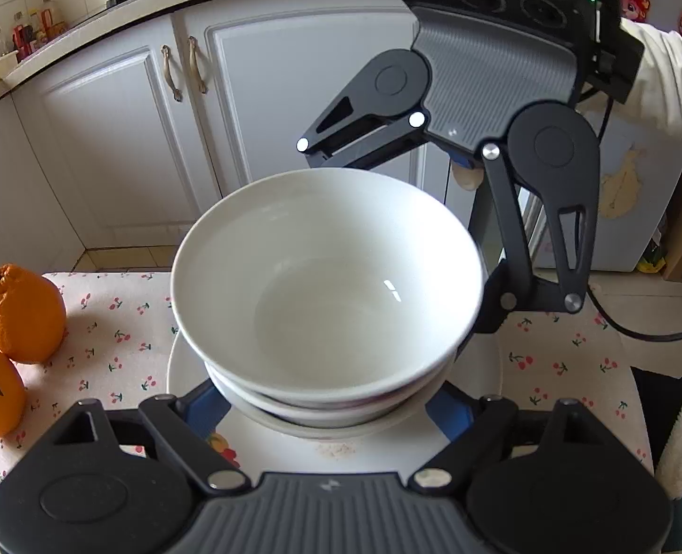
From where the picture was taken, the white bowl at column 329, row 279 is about 161 mm away.
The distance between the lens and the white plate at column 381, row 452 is 168 mm.
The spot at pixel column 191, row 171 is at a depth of 827 mm.
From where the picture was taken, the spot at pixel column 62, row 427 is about 64 mm away.
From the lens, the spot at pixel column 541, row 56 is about 109 mm away.
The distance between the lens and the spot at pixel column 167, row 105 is 684 mm.
